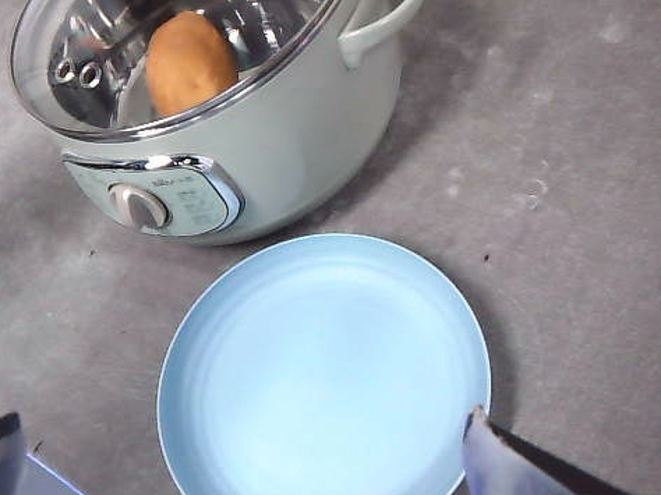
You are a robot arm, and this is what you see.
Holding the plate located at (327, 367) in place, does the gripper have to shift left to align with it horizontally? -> Nope.
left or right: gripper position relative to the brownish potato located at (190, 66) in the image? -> Right.
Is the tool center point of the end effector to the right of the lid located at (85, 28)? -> Yep.
